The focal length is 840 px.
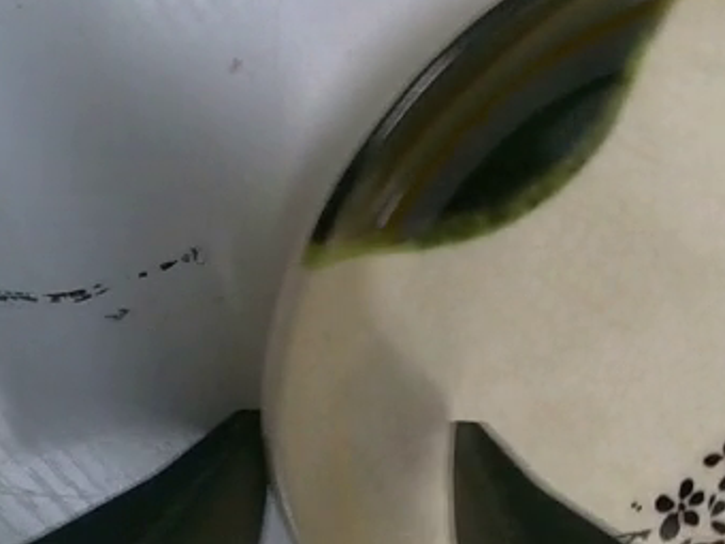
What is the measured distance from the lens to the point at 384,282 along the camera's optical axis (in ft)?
0.462

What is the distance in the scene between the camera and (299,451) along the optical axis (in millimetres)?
147

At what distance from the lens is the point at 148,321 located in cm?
13.4

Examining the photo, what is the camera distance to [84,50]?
11.6 centimetres

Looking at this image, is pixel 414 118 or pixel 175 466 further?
pixel 414 118

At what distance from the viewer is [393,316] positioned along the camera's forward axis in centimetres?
14.3

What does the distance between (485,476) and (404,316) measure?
4.2 centimetres

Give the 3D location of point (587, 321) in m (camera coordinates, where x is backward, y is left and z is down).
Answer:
(-0.156, -0.042, 0.009)

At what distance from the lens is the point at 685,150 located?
0.147m

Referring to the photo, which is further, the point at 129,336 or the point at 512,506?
the point at 129,336

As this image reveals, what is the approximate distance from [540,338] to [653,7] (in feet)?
0.193

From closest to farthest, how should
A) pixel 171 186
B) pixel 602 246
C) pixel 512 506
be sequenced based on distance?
pixel 512 506, pixel 171 186, pixel 602 246

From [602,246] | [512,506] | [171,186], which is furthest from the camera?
[602,246]

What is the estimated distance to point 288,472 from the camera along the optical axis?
0.486 ft

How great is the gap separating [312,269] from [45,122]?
4.5 cm

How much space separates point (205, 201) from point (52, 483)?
0.179 ft

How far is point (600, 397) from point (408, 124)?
0.069m

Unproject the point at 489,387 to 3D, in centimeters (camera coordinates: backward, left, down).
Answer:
(-15.5, -2.4, 2.2)

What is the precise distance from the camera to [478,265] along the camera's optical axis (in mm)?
145

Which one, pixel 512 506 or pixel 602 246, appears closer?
pixel 512 506

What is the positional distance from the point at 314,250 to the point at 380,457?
0.042m

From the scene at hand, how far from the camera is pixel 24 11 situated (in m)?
0.112

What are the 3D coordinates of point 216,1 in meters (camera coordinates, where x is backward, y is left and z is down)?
(-0.119, 0.020, -0.037)
